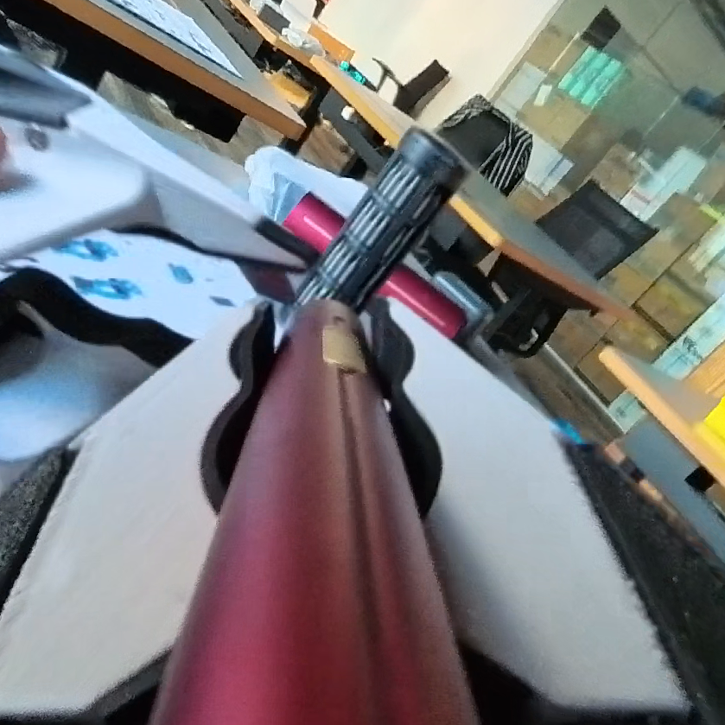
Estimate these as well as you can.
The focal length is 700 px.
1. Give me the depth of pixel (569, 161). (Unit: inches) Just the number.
200.0
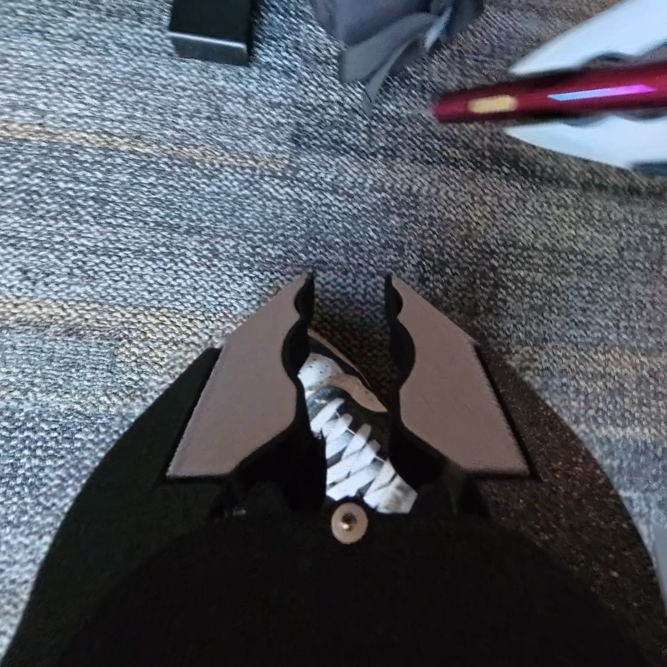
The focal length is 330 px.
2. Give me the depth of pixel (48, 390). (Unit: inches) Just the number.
12.5
